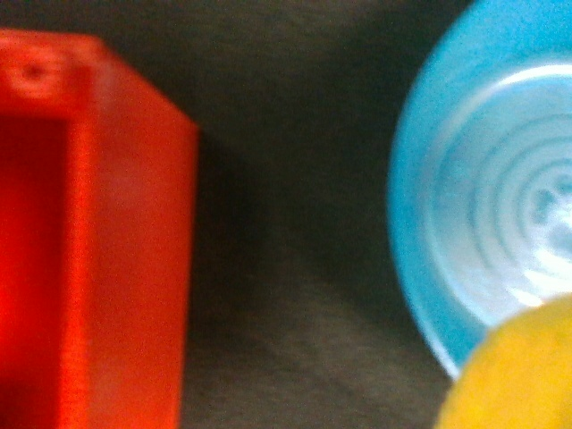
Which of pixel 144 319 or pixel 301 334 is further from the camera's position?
pixel 301 334

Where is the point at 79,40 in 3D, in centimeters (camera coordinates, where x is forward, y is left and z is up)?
(8.6, 3.3, 2.7)

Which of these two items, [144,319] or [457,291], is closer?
[144,319]

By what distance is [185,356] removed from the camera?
167 millimetres

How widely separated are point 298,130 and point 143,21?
0.189 ft

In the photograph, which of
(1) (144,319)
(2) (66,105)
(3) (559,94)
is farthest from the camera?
(3) (559,94)

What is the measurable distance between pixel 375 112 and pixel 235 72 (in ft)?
0.15

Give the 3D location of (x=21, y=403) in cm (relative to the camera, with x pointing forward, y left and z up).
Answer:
(16.6, 8.0, -5.7)

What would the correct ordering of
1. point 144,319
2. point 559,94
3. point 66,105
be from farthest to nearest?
point 559,94
point 144,319
point 66,105

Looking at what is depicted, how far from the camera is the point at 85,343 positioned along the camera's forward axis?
89 millimetres

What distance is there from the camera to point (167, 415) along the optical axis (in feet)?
0.50

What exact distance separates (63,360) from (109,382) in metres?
0.07

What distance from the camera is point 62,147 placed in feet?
0.55

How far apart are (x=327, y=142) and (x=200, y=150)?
39 millimetres

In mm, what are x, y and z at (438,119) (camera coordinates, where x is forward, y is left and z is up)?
(158, -44, 28)

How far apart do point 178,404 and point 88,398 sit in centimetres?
7.9

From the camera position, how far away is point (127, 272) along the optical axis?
4.24 inches

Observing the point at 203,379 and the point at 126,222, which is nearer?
the point at 126,222

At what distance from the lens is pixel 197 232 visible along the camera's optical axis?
0.548 ft

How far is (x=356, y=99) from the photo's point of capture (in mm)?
166

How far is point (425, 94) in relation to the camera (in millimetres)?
127

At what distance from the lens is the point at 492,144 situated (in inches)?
6.44
